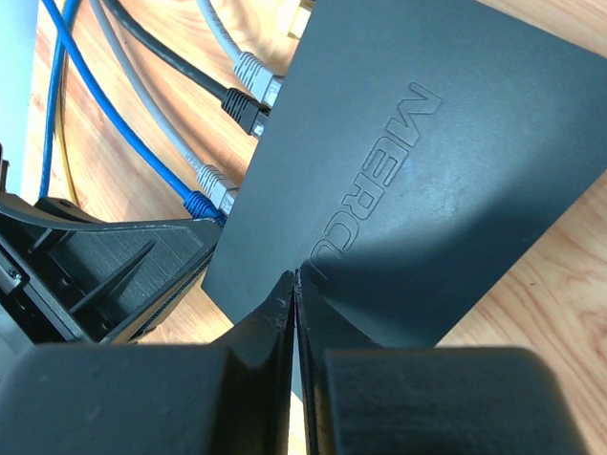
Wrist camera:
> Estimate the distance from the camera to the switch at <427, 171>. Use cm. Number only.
11.1
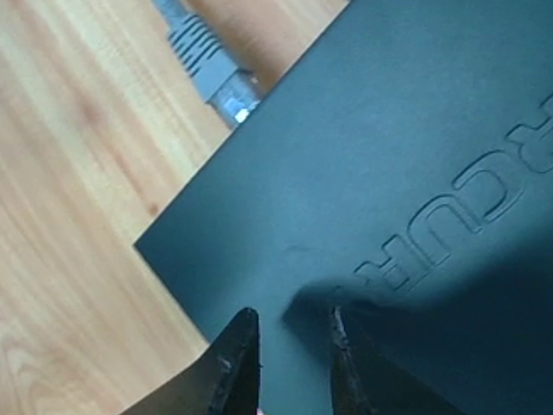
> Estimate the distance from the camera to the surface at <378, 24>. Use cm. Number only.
14.1
